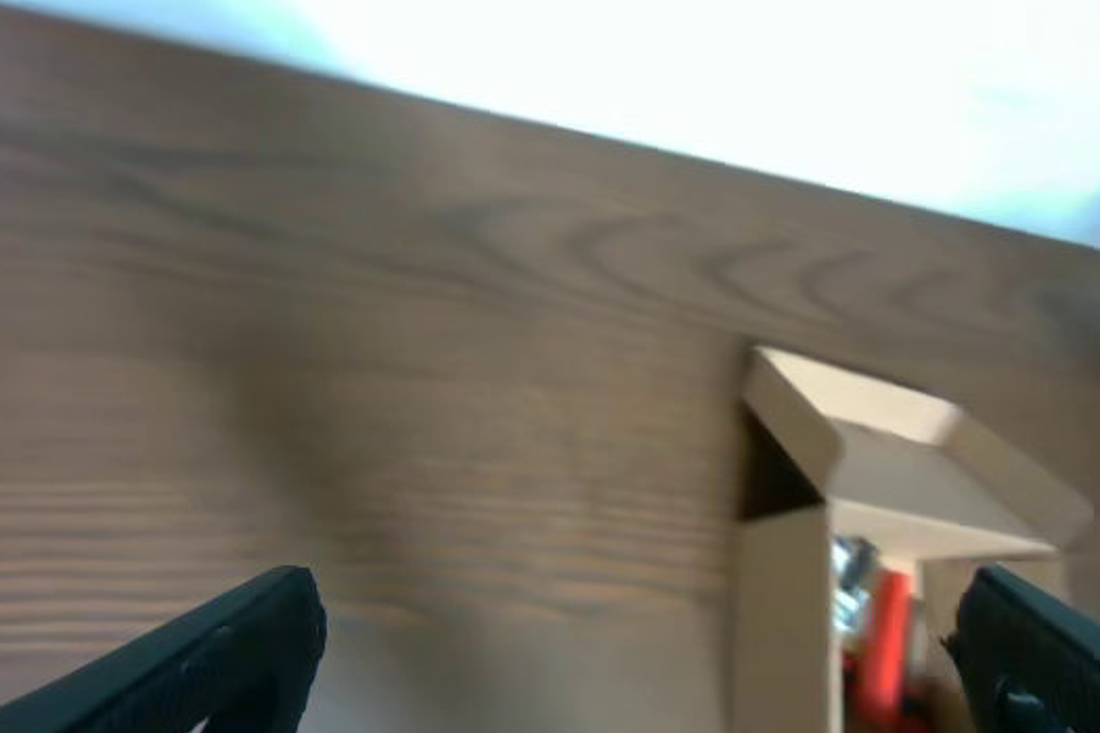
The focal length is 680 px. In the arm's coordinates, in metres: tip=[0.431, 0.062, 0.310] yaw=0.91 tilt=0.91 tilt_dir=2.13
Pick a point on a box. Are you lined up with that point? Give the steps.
Box: pixel (902, 474)
Going straight down, the gripper lands at: (385, 629)
Gap right in the picture: about 0.327 m
Gap up in the picture: about 0.105 m
Picture right, in the arm's axes = (cos(yaw), sin(yaw)) = (cos(0.91), sin(0.91)) = (0.614, 0.790)
Picture up, in the arm's axes = (-sin(yaw), cos(yaw)) = (-0.790, 0.614)
Move = gap right * picture right + gap up * picture up = 0.327 * (0.614, 0.790) + 0.105 * (-0.790, 0.614) = (0.118, 0.323) m
Goal = tip + move = (0.431, 0.062) + (0.118, 0.323) = (0.549, 0.385) m
Distance to move = sqrt(0.118^2 + 0.323^2) = 0.344 m
Lined up (within 0.02 m)? 0.344 >= 0.02, so no
